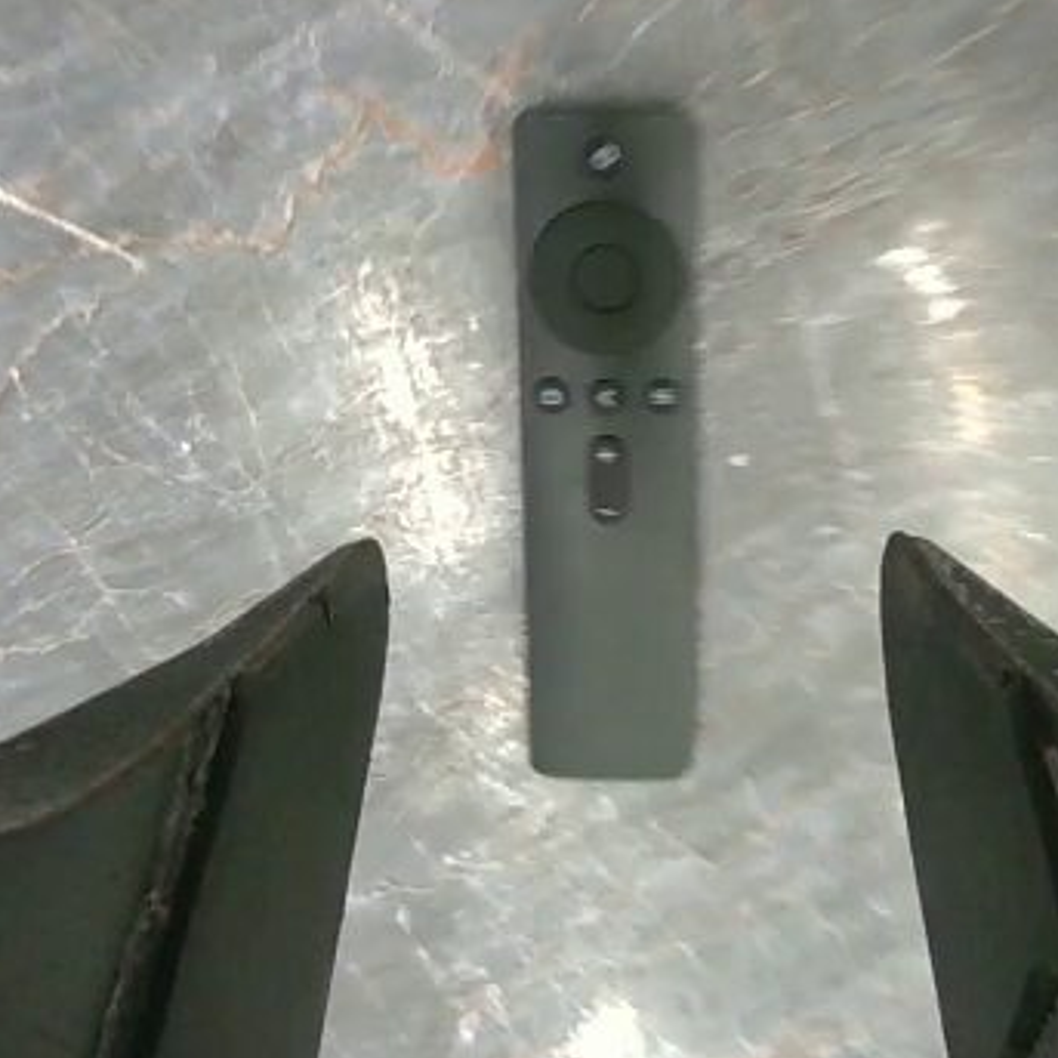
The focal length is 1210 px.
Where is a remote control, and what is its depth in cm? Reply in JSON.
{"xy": [609, 217], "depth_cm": 24.9}
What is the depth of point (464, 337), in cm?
26.7
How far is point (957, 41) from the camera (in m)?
0.252
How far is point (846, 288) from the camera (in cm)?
26.4
